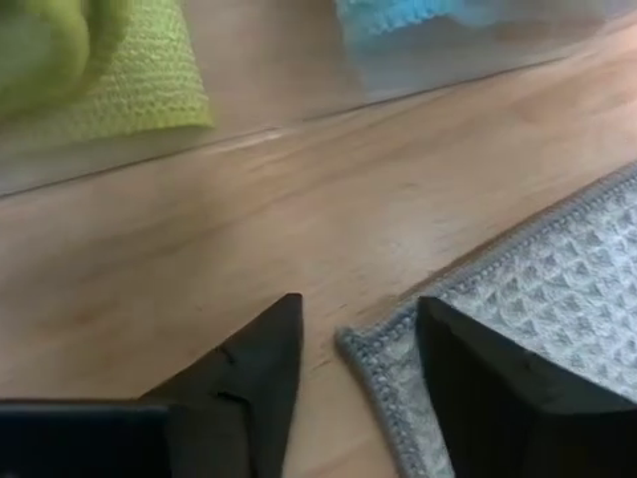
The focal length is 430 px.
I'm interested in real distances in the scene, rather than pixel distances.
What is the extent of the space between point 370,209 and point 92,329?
0.073m

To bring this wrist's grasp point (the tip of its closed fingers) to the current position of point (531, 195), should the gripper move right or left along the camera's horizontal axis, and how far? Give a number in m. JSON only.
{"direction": "right", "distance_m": 0.048}

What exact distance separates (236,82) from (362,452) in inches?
3.88

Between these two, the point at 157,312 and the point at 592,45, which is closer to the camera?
the point at 157,312

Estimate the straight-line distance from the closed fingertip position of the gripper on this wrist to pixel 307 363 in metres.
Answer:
0.019

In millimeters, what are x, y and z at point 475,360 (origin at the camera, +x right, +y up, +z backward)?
(26, -20, -71)

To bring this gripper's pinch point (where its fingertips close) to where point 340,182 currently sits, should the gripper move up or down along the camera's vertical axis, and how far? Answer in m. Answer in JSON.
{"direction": "up", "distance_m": 0.035}

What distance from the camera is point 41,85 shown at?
95 mm

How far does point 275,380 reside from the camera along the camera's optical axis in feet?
0.237

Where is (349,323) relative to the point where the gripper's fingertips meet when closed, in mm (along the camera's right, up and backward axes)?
(-4, -1, -1)

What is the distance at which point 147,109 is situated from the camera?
0.323 feet

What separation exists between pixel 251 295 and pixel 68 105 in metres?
0.060

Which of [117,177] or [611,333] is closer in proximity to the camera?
[117,177]

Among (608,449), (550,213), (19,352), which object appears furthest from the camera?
(550,213)

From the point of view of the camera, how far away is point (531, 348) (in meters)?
0.118

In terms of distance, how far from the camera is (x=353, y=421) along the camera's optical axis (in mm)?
109

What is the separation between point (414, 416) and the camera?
0.365 feet

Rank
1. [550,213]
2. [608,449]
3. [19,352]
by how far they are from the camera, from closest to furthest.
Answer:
[608,449] < [19,352] < [550,213]

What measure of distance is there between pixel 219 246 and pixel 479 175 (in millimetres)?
72

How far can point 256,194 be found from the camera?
0.107m

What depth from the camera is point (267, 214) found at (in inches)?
4.21

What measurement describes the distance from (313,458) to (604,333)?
0.297 ft

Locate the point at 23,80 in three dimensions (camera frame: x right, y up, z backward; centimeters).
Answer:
(-6.4, 3.4, -9.4)

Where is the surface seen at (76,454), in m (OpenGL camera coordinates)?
(-0.020, -0.017, -0.035)

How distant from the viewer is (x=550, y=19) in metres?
0.123

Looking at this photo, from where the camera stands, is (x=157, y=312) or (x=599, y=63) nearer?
(x=157, y=312)

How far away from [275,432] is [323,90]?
0.264ft
